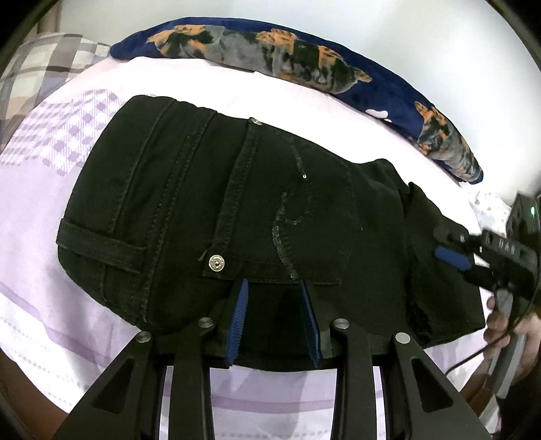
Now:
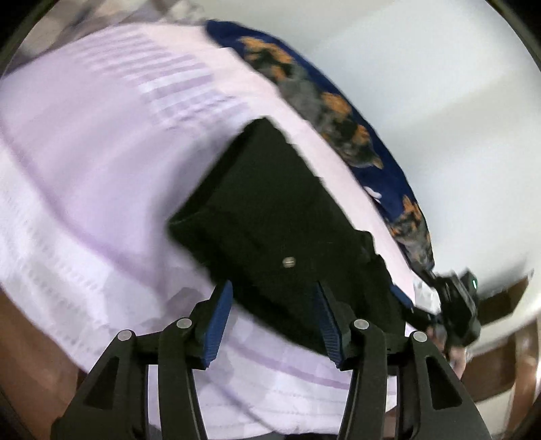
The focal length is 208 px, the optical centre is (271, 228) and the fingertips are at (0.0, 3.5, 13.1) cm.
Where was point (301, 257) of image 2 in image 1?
[242, 250]
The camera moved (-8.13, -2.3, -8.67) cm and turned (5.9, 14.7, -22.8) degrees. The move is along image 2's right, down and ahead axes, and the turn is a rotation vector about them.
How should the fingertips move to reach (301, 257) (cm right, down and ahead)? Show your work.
In image 1: (242, 250)
Lens distortion: small
Without the rotation = (242, 250) rotated by (-5.9, -14.7, 22.8) degrees = (173, 249)
Parallax in x = 173 - 301 = -128 px
Pixels from centre = 173 - 271 = -98 px
Depth = (focal length × move right - pixels from centre × move ahead) / parallax = (208 × (-8.13) - (-98) × (-8.67)) / (-128) = (-1691.04 - 849.66) / (-128) = -2540.7 / (-128) = 19.8 cm
Right of the camera = (x - centre x) × depth / focal length = (301 - 271) × 19.8 / 208 = 2.9 cm
Down from the camera = (y - centre y) × depth / focal length = (257 - 228) × 19.8 / 208 = 2.8 cm
From the fingertips = (right, down, depth) - fingertips = (2.9, 2.8, 19.8) - (0.0, 3.5, 13.1) = (2.9, -0.7, 6.7) cm
Would closing now pinch that exact spot? no
